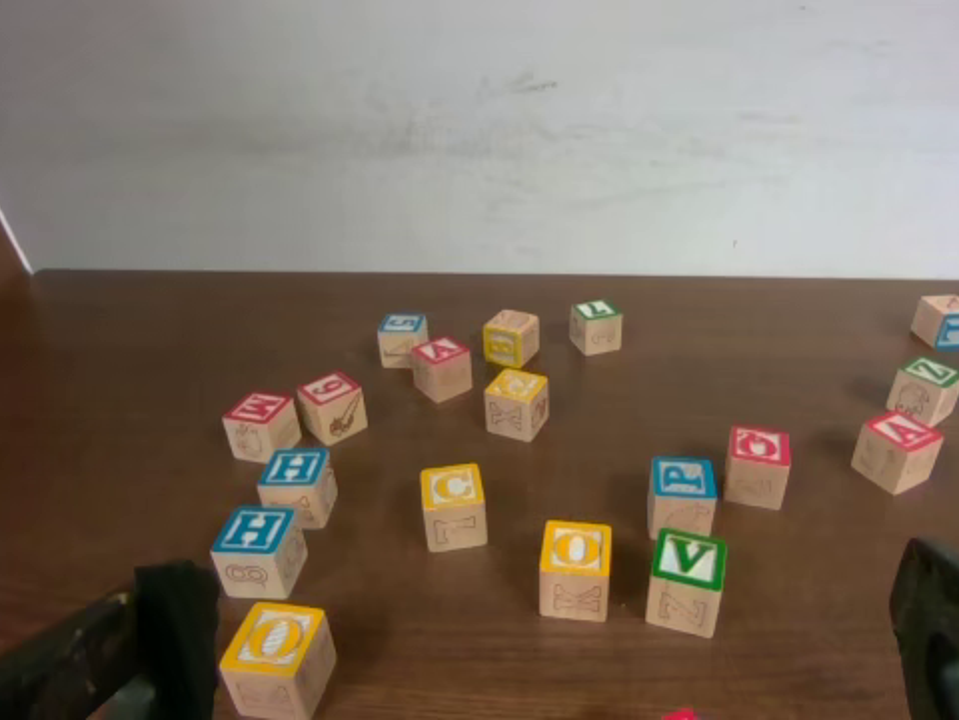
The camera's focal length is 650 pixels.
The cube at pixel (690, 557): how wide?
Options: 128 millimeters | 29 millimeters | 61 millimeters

29 millimeters

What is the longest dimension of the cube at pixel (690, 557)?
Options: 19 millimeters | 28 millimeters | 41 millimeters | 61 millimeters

41 millimeters

